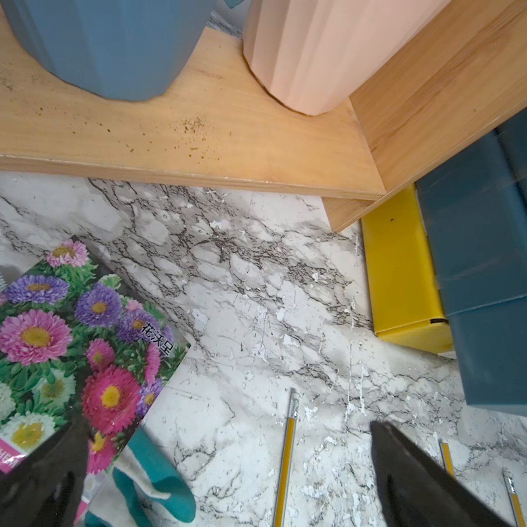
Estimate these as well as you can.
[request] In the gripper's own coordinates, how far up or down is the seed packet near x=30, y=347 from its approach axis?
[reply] 2.6 centimeters down
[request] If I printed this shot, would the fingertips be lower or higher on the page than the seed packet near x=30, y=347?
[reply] lower
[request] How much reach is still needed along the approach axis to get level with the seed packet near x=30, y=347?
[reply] 7.0 centimeters
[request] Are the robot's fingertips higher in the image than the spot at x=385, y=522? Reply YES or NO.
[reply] YES
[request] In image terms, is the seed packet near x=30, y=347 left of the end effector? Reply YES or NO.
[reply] YES
